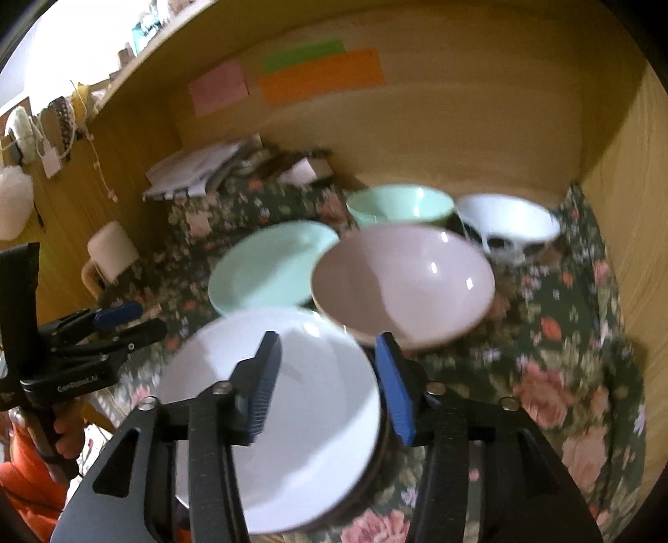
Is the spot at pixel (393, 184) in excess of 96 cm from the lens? no
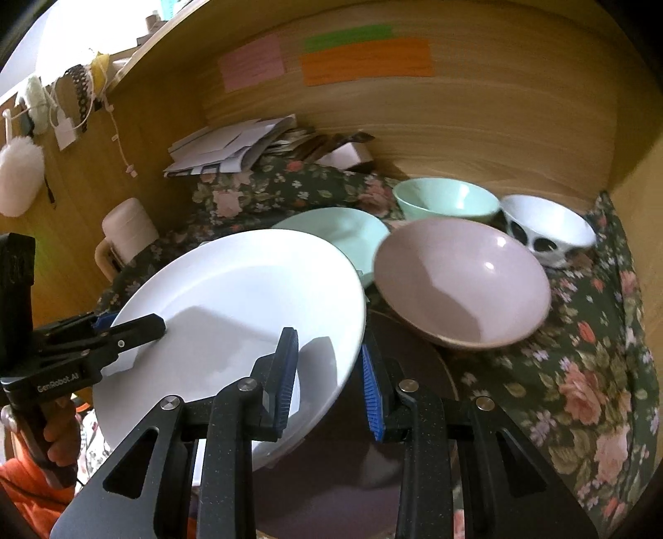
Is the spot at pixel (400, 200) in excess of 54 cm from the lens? no
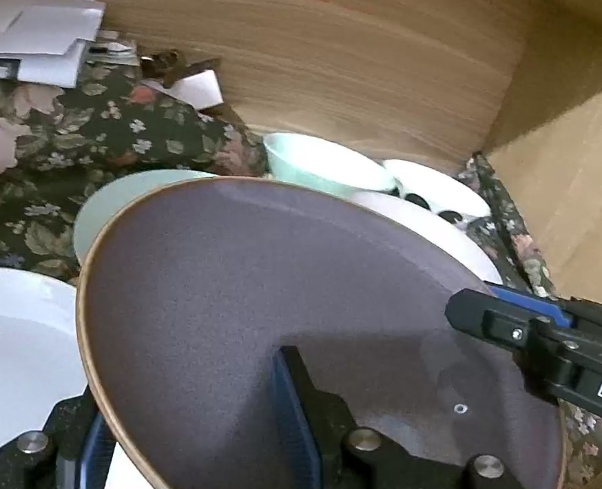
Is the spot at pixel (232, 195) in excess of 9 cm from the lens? yes
